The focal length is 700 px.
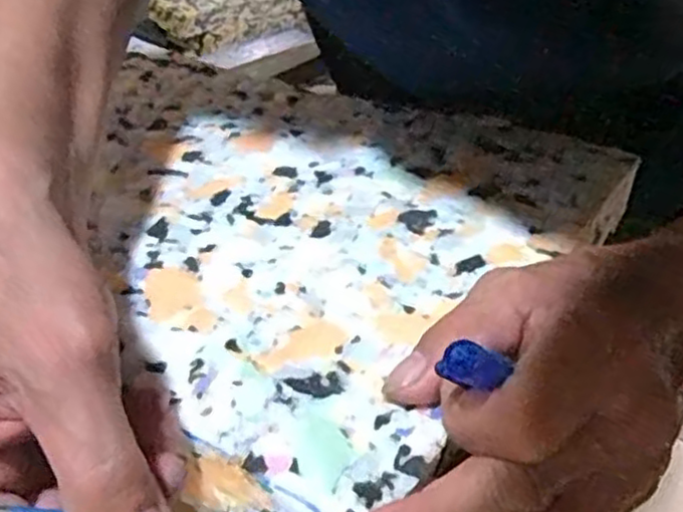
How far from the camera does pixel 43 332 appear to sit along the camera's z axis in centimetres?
17.4

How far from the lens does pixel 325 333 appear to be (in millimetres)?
261

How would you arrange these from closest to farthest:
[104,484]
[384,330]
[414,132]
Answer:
[104,484] < [384,330] < [414,132]

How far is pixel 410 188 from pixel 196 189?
104 mm

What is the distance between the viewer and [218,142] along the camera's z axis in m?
0.39

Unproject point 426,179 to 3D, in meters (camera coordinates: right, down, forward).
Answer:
(0.039, -0.037, 0.351)

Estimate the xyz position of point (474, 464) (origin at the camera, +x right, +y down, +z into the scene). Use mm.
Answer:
(38, 61, 211)

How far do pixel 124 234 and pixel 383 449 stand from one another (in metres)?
0.16

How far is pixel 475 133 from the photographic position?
393 mm

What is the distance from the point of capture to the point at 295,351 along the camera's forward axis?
25.3cm

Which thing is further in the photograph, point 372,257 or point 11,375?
point 372,257

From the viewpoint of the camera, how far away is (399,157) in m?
0.37

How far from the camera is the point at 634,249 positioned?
26.7 centimetres

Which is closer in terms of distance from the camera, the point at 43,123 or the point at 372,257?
the point at 43,123

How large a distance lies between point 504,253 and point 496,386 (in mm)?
110

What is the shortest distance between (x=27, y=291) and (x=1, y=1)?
0.15 metres

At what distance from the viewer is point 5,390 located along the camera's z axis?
0.578 ft

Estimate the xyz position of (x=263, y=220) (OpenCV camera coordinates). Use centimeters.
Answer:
(-3.7, -1.6, 32.1)

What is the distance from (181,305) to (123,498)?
0.11 metres

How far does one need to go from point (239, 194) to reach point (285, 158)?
44 millimetres

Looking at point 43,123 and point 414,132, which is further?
point 414,132

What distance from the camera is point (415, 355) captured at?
0.785 feet

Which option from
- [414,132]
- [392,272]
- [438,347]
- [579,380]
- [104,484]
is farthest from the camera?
[414,132]
